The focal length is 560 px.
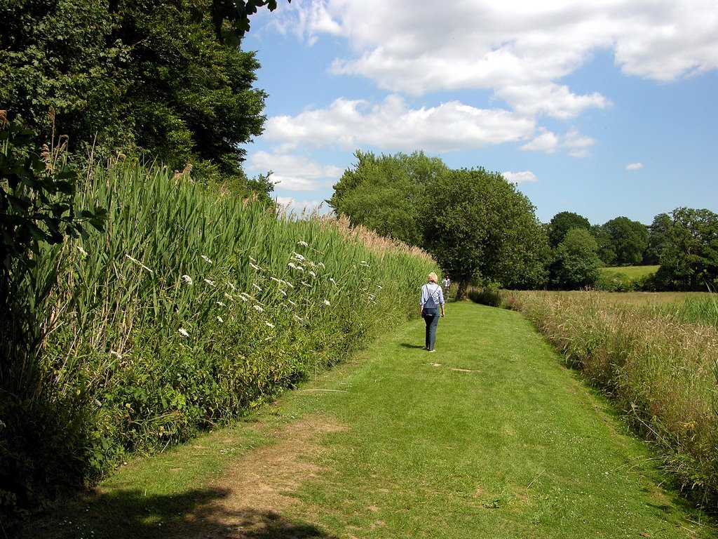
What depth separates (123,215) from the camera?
5910 mm

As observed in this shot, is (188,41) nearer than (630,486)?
No

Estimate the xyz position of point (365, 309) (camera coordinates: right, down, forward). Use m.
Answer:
(0.17, 1.02, 14.41)

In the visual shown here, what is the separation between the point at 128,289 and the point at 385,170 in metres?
67.7

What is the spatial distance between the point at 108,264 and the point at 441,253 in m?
38.2

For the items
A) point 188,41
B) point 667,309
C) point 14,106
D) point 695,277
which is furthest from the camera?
point 695,277

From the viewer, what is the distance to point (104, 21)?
1473 centimetres

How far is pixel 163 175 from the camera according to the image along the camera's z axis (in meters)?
6.83

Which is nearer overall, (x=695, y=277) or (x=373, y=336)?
(x=373, y=336)

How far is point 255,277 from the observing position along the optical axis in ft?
27.3

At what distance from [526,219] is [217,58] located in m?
26.9

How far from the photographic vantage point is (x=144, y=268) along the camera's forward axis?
232 inches

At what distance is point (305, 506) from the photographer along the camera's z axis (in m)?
5.07

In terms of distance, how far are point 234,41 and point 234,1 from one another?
0.28 m

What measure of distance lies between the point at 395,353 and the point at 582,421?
5.62m

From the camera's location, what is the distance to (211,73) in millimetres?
25641

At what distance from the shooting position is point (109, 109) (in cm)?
1533

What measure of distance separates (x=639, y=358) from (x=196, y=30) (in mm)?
22116

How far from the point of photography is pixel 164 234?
20.8ft

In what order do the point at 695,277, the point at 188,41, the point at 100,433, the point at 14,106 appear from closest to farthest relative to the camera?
the point at 100,433, the point at 14,106, the point at 188,41, the point at 695,277

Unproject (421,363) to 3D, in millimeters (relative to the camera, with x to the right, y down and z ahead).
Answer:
(1425, 2125, 12766)

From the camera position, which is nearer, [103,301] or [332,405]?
[103,301]

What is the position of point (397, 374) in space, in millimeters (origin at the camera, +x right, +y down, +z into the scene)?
(771, 2114, 11336)
